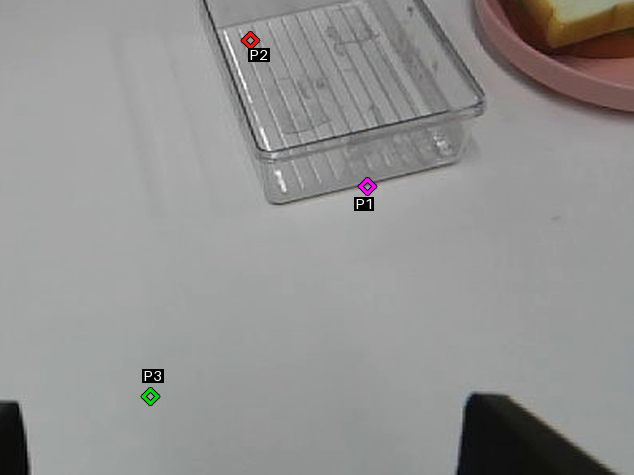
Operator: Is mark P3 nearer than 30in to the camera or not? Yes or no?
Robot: yes
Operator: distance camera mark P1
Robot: 18.7in
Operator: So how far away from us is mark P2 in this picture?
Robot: 22.0in
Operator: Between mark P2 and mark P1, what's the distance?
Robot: 6.3in
